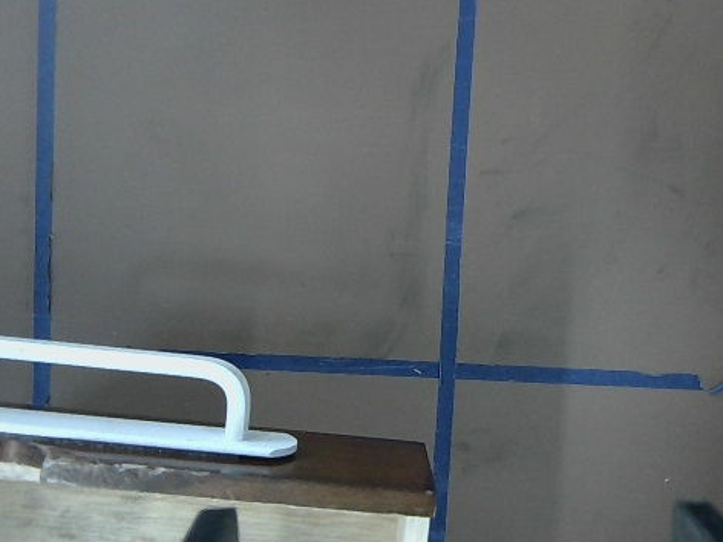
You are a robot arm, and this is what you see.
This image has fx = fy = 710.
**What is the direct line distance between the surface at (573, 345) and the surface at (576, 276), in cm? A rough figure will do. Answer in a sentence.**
The surface at (576, 276) lies at a distance from the surface at (573, 345) of about 4 cm.

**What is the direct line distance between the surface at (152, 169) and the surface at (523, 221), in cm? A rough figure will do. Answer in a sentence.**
The surface at (523, 221) lies at a distance from the surface at (152, 169) of about 22 cm.

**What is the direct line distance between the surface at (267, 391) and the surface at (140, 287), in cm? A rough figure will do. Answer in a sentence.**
The surface at (140, 287) lies at a distance from the surface at (267, 391) of about 10 cm.

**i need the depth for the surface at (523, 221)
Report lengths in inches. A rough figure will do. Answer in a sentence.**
The surface at (523, 221) sits 17 in from the camera.

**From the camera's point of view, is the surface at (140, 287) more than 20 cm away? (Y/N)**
Y

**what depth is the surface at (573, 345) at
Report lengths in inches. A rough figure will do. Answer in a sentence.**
The camera sees the surface at (573, 345) at a depth of 17 in.

